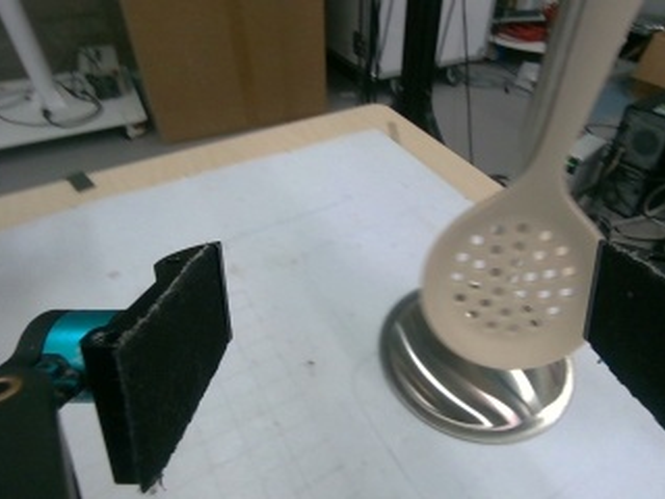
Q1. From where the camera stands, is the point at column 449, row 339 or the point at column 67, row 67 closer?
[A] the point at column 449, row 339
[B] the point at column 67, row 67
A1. [A] the point at column 449, row 339

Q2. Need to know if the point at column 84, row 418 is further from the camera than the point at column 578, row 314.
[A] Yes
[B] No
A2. [A] Yes

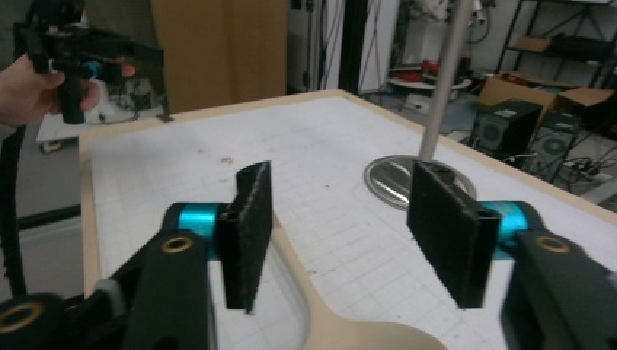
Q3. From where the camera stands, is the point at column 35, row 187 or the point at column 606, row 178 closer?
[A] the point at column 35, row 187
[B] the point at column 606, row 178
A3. [A] the point at column 35, row 187

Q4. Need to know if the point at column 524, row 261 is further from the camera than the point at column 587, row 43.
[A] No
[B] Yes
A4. [A] No

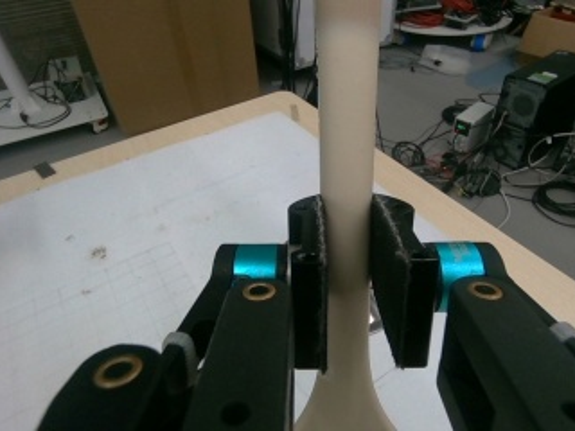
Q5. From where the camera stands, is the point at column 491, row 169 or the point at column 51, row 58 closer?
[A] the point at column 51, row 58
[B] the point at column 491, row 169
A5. [B] the point at column 491, row 169

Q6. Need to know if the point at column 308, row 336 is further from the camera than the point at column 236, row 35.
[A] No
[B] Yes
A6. [A] No

